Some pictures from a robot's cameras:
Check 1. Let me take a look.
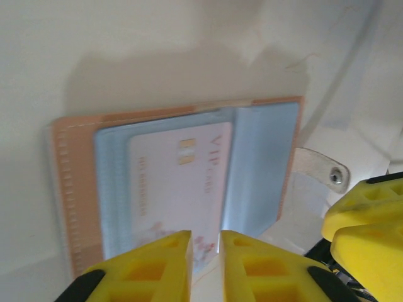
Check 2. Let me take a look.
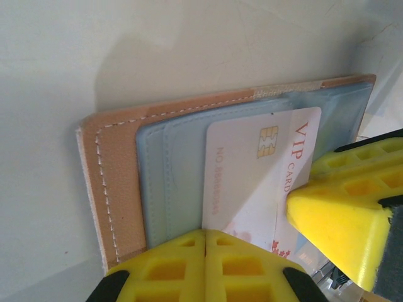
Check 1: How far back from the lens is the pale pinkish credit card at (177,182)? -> 4 inches
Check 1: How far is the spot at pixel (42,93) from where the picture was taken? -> 3 inches
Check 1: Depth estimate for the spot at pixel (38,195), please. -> 3 inches
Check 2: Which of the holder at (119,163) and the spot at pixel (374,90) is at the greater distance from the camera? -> the spot at pixel (374,90)
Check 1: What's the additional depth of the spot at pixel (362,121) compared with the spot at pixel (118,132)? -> 8 inches
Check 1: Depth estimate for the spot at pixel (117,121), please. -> 3 inches
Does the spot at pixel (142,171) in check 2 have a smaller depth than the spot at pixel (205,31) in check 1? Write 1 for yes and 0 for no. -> 1
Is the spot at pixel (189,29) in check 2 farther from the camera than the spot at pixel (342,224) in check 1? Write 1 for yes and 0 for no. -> 0
